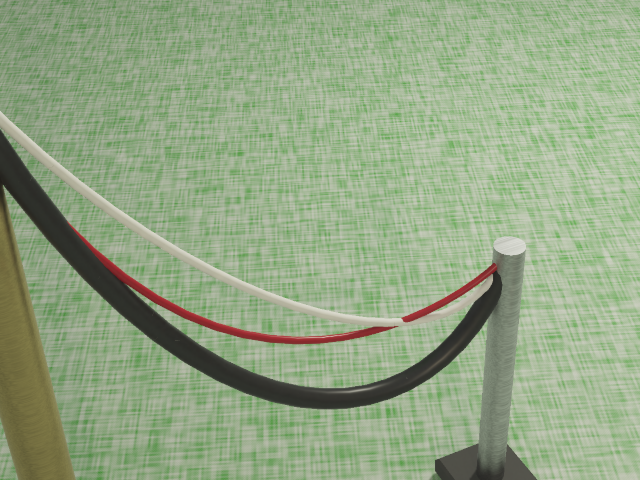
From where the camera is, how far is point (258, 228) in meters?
1.012

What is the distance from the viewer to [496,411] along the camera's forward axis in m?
0.685

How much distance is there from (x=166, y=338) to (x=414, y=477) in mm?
286

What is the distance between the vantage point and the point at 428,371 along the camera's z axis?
639mm

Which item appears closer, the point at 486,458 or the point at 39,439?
the point at 39,439

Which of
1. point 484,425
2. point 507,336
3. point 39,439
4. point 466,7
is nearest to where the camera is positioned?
point 39,439

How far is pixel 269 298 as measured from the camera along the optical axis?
55.7cm

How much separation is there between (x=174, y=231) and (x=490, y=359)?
1.433ft

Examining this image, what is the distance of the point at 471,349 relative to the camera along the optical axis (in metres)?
0.860

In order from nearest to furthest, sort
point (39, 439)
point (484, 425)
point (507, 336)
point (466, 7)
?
point (39, 439) → point (507, 336) → point (484, 425) → point (466, 7)

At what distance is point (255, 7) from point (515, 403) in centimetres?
81.5

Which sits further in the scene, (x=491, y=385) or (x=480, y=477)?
(x=480, y=477)

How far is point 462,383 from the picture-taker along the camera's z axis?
32.60 inches

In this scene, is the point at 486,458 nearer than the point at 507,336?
No

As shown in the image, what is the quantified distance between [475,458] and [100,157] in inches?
22.59

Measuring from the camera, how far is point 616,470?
29.53 inches

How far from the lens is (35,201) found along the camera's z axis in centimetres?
46.4

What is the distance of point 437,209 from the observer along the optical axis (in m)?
1.028

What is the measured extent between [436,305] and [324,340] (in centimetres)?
7.3

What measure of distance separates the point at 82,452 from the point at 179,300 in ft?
0.609

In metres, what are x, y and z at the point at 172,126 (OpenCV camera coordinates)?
(-0.166, -0.127, 1.182)

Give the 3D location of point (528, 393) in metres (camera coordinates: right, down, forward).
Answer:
(0.162, 0.119, 0.816)

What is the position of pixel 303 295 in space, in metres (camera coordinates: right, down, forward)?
(-0.015, 0.049, 0.926)
